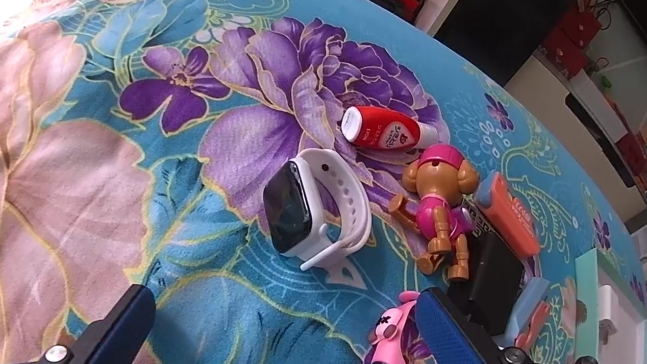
Input: Can you estimate how wide the red tube at column 366, row 127 actually is? Measure in centimeters. Tell me briefly.
Output: The red tube at column 366, row 127: about 2.5 centimeters.
Input: Identify whichever of the red tube at column 366, row 127 and the white smartwatch at column 295, row 214 lies farther from the camera. Tell me briefly.
Output: the red tube
